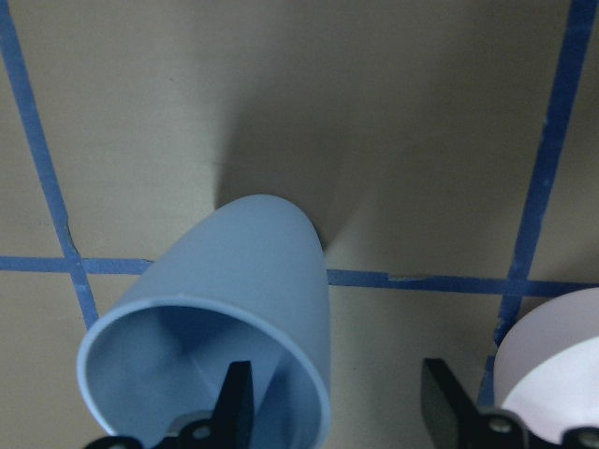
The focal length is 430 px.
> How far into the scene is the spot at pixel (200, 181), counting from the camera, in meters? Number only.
0.213
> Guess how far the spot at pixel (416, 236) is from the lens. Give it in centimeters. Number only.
21.3
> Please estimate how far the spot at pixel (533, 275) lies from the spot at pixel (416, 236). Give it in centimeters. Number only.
6.2
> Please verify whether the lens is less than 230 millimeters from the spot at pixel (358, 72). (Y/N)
Y
